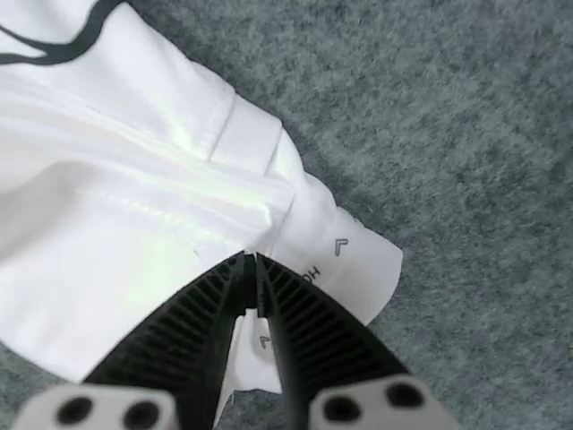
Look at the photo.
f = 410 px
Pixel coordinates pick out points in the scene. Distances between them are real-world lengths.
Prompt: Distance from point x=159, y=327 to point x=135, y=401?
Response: That's roughly 0.9 in.

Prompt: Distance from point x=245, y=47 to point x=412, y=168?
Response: That's roughly 2.6 in.

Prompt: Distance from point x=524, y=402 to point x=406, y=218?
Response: That's roughly 4.3 in.

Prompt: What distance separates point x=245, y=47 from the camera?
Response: Maybe 4.7 in.

